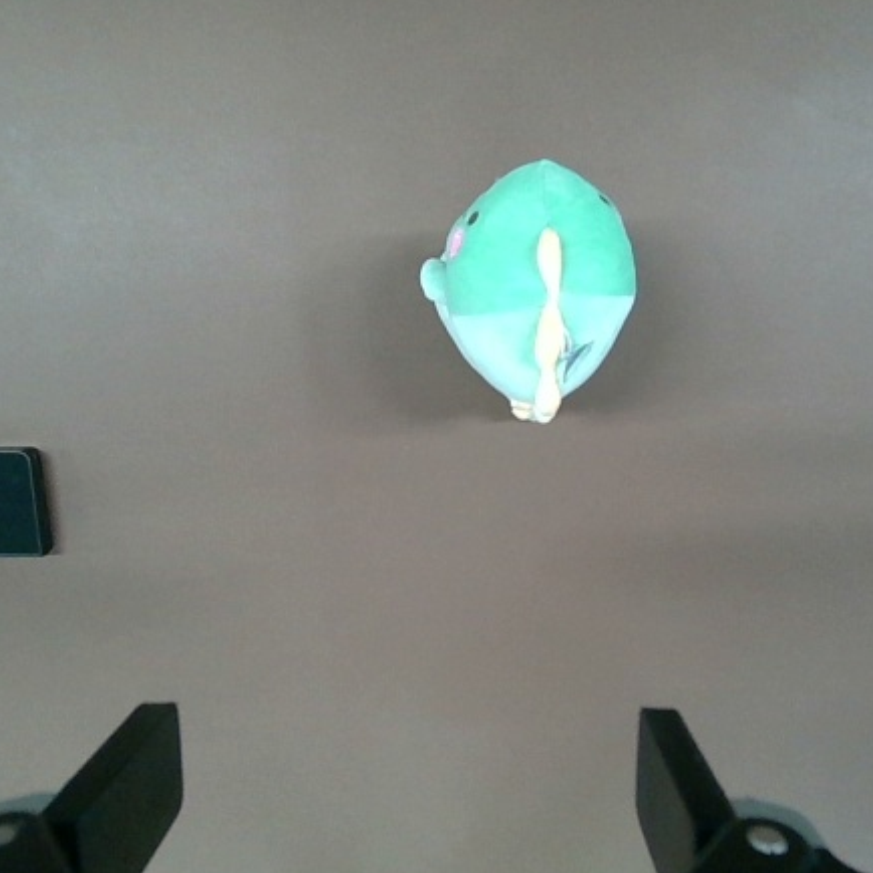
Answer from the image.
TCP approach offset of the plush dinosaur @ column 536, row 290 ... 24 cm
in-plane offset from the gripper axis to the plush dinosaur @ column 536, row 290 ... right by 5 cm, up by 11 cm
